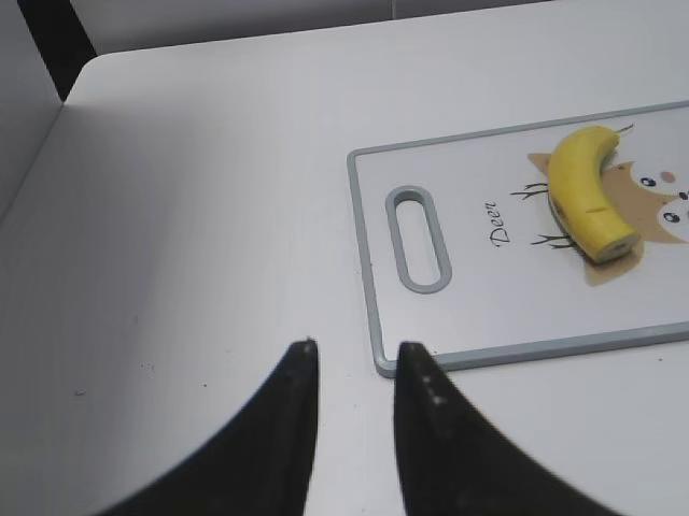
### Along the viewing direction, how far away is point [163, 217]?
Approximately 458 millimeters

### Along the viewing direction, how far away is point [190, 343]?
Approximately 379 millimeters

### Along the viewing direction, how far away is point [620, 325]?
Approximately 358 millimeters

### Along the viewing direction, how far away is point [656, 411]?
Approximately 326 millimeters

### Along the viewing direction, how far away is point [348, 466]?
Approximately 319 millimeters

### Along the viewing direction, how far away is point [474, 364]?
Approximately 351 millimeters

